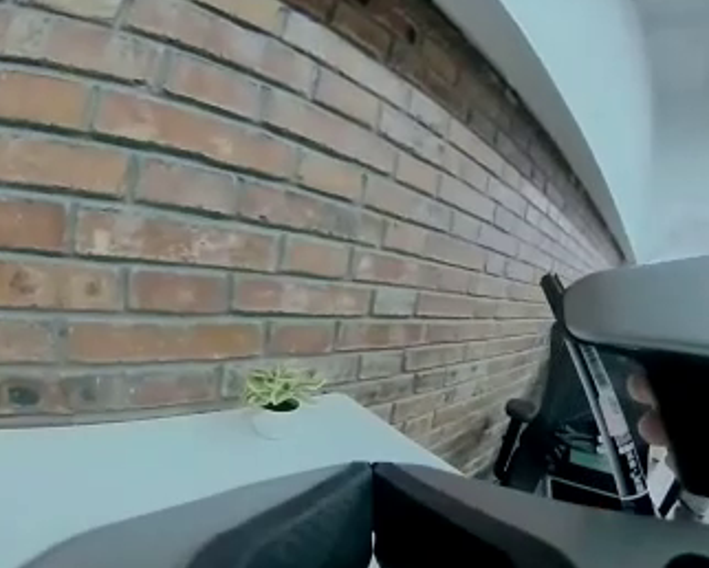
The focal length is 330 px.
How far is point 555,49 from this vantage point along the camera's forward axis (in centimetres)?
55.9

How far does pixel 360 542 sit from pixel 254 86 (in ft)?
1.445

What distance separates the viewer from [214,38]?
0.319m

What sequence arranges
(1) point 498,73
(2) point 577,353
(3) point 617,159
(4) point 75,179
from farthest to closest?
(3) point 617,159, (1) point 498,73, (4) point 75,179, (2) point 577,353

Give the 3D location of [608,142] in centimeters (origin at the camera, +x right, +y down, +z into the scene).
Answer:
(89.5, -51.9, 95.2)

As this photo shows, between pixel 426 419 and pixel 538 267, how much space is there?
0.667m

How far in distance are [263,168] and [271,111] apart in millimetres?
74

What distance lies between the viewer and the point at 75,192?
0.271 metres

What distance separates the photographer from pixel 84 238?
0.934 feet

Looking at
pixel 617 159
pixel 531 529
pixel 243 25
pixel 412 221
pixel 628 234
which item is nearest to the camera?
pixel 531 529

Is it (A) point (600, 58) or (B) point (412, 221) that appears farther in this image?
(A) point (600, 58)

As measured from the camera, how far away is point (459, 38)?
1.862ft

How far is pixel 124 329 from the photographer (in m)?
0.324

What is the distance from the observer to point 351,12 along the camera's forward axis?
1.367 feet

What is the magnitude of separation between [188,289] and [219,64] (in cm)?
26.2

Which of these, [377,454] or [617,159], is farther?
[617,159]

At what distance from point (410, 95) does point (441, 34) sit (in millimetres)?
167

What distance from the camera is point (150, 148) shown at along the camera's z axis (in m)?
0.310

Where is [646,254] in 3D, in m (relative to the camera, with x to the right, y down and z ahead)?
(2.708, -0.312, 2.463)

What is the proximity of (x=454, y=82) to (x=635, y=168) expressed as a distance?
65.46 inches

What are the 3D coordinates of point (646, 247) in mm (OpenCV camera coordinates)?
(2643, -365, 2403)

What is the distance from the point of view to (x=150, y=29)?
0.275 metres

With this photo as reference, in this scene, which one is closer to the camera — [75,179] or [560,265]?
[75,179]
